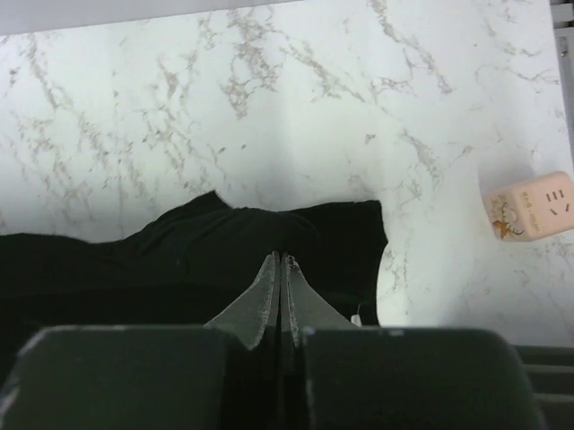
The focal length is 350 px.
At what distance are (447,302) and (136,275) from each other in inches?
13.44

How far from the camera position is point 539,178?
33.7 cm

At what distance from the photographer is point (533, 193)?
1.080 feet

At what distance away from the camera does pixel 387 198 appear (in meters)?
0.393

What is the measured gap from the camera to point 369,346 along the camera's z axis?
0.108 ft

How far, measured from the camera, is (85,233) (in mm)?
408

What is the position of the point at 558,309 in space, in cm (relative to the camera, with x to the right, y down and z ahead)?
(29.5, 10.1, 37.5)

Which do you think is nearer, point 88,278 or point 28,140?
point 88,278

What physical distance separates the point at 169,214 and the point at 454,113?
34.4 centimetres

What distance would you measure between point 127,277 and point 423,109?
1.250ft

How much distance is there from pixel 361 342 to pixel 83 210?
451 mm

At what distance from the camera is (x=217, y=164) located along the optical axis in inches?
16.00

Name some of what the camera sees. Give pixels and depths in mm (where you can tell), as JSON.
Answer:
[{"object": "bunched black cloth", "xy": [180, 260]}, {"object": "small pinkish-beige block", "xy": [531, 206], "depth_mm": 328}]

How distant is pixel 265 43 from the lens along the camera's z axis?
1.360ft

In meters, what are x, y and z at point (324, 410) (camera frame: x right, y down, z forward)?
(0.003, 0.017, 0.030)

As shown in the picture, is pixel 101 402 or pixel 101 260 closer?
pixel 101 402

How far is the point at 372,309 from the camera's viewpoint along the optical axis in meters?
0.385
